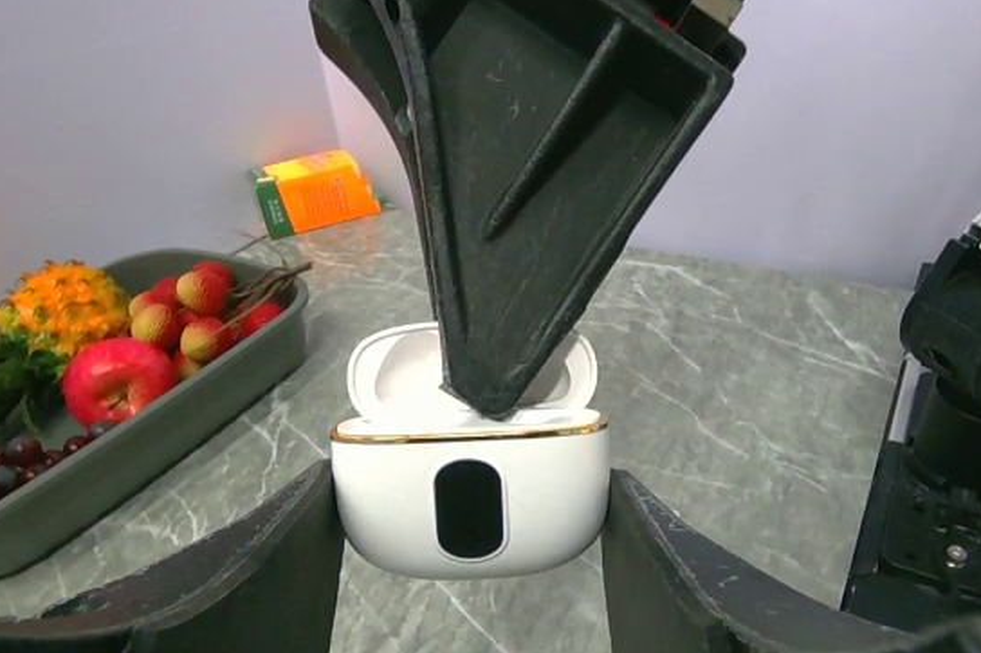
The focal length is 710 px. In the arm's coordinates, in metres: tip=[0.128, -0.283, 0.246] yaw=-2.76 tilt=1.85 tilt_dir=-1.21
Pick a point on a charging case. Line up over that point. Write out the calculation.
Charging case: pixel (451, 493)
Going straight down, the gripper lands at: (480, 483)
Offset right in the image ≈ -0.004 m
Offset up in the image ≈ -0.017 m
Image right, in the arm's axes = (cos(yaw), sin(yaw)) = (cos(-2.76), sin(-2.76)) = (-0.928, -0.372)
Image up, in the arm's axes = (-sin(yaw), cos(yaw)) = (0.372, -0.928)
Move = offset right * image right + offset up * image up = -0.004 * (-0.928, -0.372) + (-0.017) * (0.372, -0.928) = (-0.003, 0.017) m
New position = tip + move = (0.128, -0.283) + (-0.003, 0.017) = (0.125, -0.266) m
Length of the move = sqrt((-0.003)^2 + 0.017^2) = 0.017 m
Lined up to begin with (within 0.02 m)? 0.017 < 0.02, so yes
